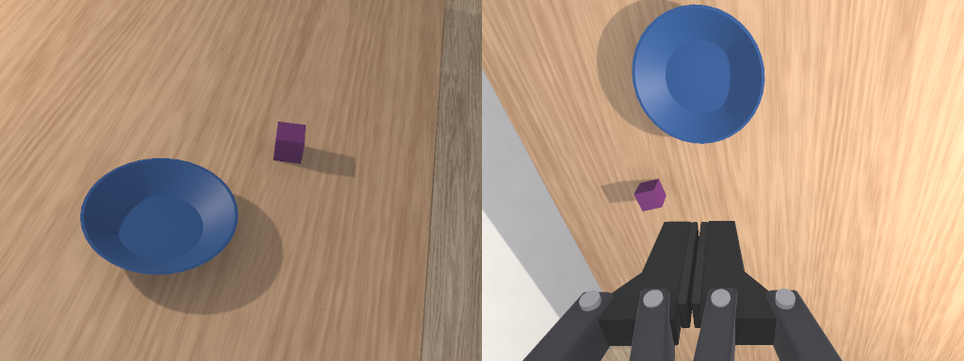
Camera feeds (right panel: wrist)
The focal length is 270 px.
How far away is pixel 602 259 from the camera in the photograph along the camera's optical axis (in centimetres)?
46.6

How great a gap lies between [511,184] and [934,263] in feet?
2.913

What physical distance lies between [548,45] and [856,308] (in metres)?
0.637

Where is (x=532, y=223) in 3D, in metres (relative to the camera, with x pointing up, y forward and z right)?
(-0.110, 0.701, -0.488)

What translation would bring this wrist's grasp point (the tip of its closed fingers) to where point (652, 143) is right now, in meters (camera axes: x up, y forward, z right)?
(0.067, 0.258, -0.083)

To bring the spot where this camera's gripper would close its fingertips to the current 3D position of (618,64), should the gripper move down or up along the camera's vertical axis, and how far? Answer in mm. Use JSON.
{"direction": "up", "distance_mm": 149}

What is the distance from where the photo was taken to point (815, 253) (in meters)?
0.451

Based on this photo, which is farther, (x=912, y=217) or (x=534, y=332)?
(x=534, y=332)

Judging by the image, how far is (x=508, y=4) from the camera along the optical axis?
0.279m

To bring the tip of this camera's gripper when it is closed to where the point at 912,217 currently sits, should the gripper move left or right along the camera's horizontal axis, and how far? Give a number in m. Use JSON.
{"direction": "right", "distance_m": 0.292}

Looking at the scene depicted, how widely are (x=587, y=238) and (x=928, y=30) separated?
52.3 cm

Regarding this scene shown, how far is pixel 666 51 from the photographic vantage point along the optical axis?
0.957 ft

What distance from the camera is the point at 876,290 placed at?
0.496m

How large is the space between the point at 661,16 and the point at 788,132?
0.620ft

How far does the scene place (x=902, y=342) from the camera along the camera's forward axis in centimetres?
58.2

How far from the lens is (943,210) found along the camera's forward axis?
0.403 metres

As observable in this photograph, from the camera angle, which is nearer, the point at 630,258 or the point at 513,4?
the point at 513,4

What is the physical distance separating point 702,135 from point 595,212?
216mm

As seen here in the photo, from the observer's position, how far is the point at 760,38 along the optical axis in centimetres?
29.1

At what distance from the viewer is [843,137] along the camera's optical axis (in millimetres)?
347

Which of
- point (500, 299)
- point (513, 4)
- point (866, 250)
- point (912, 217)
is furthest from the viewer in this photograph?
point (500, 299)

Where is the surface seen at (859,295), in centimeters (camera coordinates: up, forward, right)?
(-21.3, 50.5, 25.1)

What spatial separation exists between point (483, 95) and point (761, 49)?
0.645 m

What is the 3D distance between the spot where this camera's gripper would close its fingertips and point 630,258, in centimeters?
41.1

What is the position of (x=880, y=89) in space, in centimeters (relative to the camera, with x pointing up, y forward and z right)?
(10.5, 31.6, 18.2)

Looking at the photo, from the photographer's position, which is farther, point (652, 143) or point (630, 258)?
point (630, 258)

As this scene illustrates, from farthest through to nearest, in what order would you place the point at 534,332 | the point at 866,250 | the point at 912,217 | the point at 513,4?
1. the point at 534,332
2. the point at 866,250
3. the point at 912,217
4. the point at 513,4
